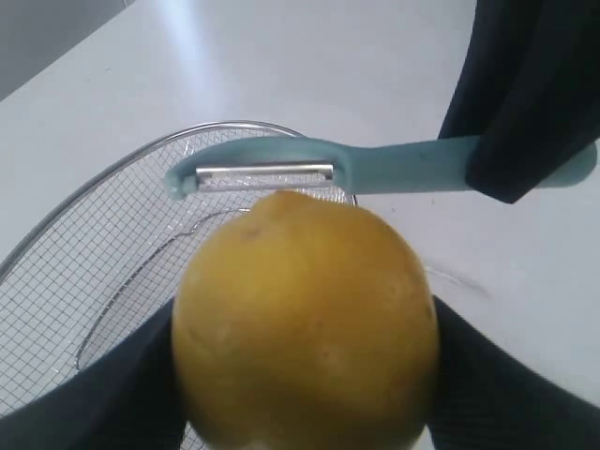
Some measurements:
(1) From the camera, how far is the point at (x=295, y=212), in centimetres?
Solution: 9.5 centimetres.
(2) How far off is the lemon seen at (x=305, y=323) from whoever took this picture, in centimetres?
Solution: 8.0 centimetres.
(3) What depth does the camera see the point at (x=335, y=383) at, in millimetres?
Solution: 78 millimetres.
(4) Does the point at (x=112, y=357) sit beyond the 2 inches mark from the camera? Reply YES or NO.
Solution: YES.
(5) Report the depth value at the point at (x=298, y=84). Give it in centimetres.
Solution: 52.0 centimetres.
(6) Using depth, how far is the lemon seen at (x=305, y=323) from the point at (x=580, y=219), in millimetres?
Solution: 354 millimetres.
